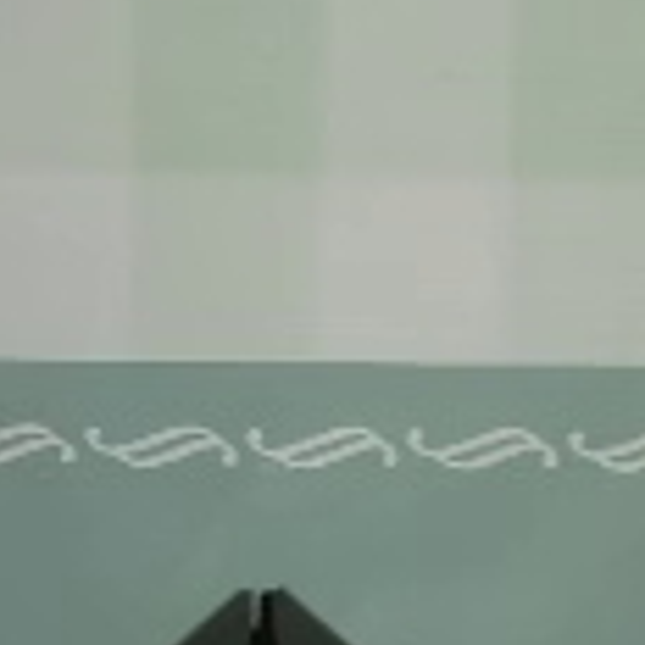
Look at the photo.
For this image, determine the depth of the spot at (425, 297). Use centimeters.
About 30.1 cm.

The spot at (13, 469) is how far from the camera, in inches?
About 11.7 in.

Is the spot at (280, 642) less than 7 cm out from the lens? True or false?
False.

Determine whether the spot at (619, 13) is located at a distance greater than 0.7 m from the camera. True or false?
False.

